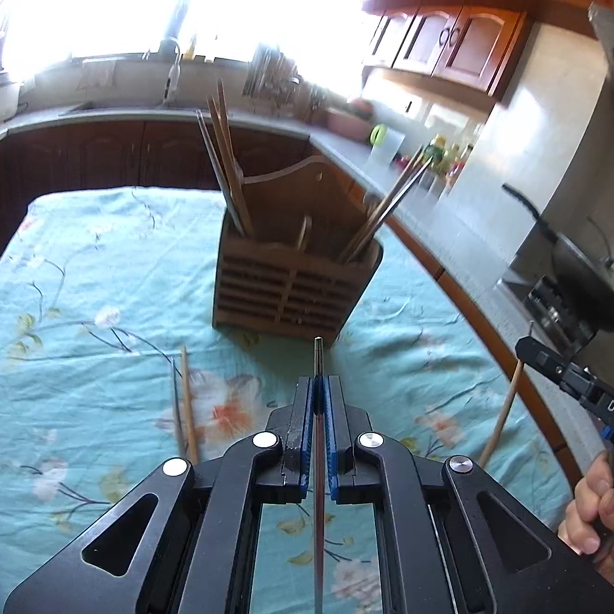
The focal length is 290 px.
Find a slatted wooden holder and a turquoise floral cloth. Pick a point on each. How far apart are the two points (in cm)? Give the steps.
Slatted wooden holder: pixel (272, 288), depth: about 27.2 cm
Turquoise floral cloth: pixel (99, 288), depth: about 27.3 cm
Offset in the image plane: about 21.2 cm
Depth offset = 27.3 - 27.2 = 0.1 cm
Total distance = sqrt(offset in the image plane^2 + depth offset^2) = sqrt(21.2^2 + 0.1^2) = 21.2 cm
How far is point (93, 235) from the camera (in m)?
0.326
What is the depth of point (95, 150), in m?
0.783
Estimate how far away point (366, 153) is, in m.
1.168
